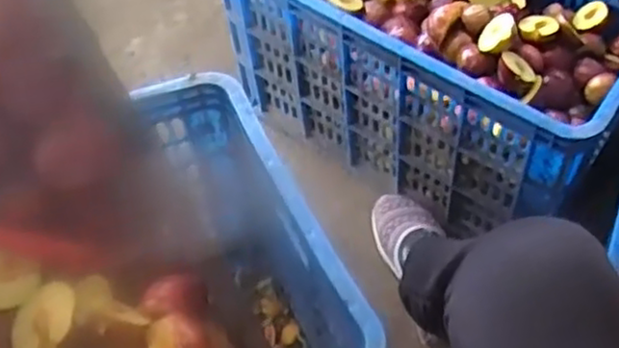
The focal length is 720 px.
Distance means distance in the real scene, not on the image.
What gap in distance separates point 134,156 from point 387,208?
53.3cm

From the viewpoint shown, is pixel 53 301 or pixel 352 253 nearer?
pixel 53 301

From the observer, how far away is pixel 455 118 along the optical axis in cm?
81.4

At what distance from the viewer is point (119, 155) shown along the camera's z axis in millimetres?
529

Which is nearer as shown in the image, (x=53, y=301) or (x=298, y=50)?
(x=53, y=301)

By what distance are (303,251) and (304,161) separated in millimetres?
401

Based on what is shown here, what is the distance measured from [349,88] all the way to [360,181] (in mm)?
180

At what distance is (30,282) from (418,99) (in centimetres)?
46.2

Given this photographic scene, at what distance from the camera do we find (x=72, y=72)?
51.4 cm

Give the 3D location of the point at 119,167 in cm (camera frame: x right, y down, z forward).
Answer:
(-13.1, -0.6, 53.3)

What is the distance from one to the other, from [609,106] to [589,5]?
0.331 metres

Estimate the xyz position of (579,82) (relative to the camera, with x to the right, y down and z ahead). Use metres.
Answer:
(0.357, -0.120, 0.911)

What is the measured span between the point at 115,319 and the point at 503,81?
1.759ft

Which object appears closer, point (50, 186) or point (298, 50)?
point (50, 186)

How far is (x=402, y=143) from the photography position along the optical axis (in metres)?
0.937

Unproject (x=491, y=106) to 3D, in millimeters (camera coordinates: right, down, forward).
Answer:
(195, -72, 751)

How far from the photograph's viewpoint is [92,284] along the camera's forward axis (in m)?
0.563

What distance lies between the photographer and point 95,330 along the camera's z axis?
52.1 cm

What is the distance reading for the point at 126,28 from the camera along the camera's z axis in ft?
4.148

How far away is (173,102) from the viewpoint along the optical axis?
0.768 m

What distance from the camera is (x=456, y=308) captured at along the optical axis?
0.526 meters
